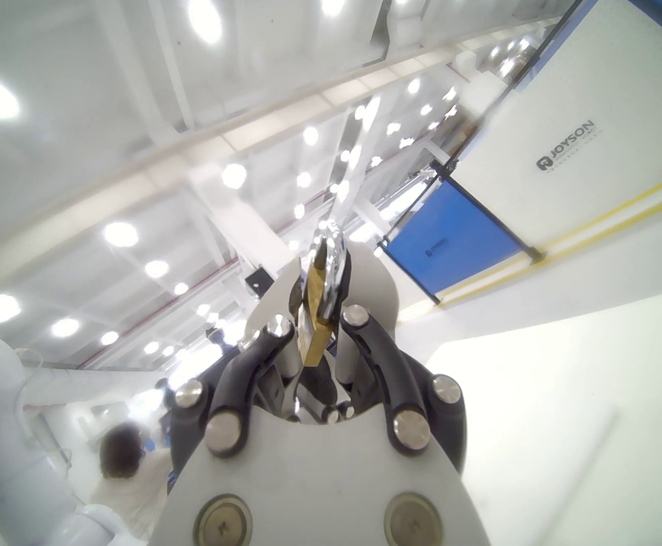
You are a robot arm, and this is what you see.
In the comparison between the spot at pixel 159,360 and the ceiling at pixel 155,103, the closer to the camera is the ceiling at pixel 155,103.
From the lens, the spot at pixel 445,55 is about 3.78 m away.
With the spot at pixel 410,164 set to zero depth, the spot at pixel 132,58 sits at -3.86 m.
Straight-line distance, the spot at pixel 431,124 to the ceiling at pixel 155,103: 5.17 m.
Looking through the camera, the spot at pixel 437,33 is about 3.81 m away.
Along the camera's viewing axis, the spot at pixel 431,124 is 5.25 m out.
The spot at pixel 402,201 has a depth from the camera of 5.54 m.
